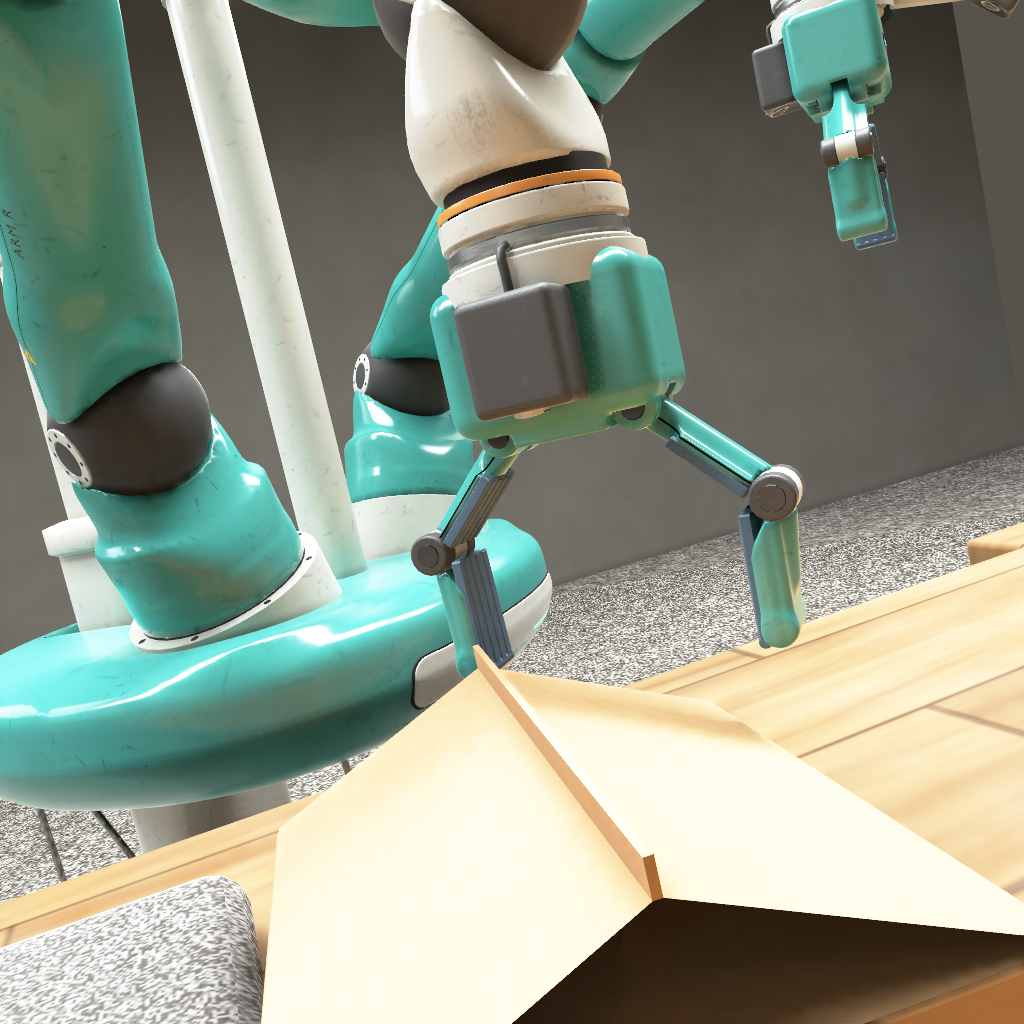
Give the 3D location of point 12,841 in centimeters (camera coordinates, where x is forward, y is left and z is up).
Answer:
(295.4, 150.2, -99.1)

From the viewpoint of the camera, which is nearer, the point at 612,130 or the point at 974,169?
the point at 612,130

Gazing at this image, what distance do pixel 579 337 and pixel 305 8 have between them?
6.21 inches

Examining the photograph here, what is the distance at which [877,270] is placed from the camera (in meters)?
5.533

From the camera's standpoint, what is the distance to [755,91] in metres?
5.223

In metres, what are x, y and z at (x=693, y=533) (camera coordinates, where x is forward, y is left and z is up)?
(5.173, -0.956, -0.113)

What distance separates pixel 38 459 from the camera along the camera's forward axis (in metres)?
4.083

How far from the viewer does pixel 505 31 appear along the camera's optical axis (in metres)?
0.301

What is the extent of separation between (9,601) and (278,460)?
1243 millimetres

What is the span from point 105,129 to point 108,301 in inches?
4.14

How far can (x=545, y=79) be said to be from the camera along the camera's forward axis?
316mm

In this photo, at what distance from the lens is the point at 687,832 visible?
204mm

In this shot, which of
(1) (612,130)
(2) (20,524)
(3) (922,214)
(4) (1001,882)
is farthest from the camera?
(3) (922,214)

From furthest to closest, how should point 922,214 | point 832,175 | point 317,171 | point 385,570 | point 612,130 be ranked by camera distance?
point 922,214 → point 612,130 → point 317,171 → point 385,570 → point 832,175

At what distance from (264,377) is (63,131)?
362mm

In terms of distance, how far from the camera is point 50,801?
723mm

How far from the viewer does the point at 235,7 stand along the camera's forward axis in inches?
169.27

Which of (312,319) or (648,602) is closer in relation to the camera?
(648,602)

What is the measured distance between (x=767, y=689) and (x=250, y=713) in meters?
0.348

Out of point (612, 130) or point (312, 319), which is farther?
point (612, 130)

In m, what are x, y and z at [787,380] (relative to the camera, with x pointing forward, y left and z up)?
(5.347, -1.500, 0.716)

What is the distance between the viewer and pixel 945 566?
11.947 ft

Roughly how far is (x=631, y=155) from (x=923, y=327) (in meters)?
2.030
